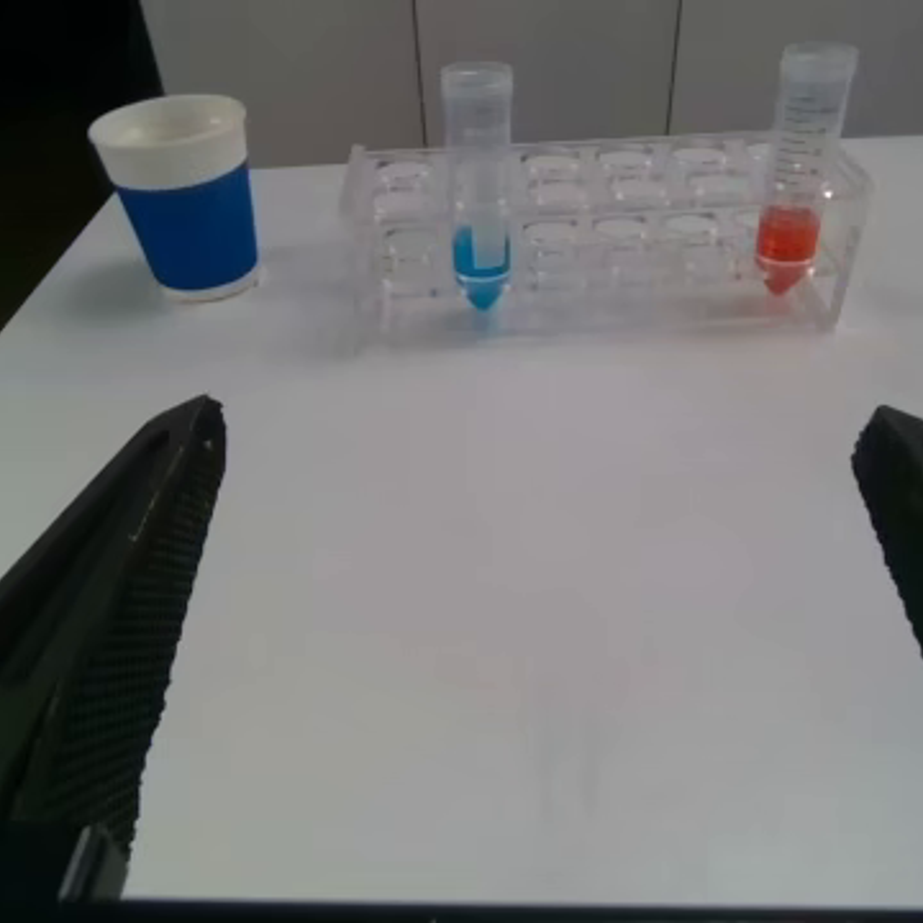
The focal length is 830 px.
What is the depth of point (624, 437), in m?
0.354
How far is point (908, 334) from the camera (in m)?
0.400
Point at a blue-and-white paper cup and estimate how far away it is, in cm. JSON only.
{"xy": [183, 208], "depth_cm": 42.0}
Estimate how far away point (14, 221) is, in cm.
239.4
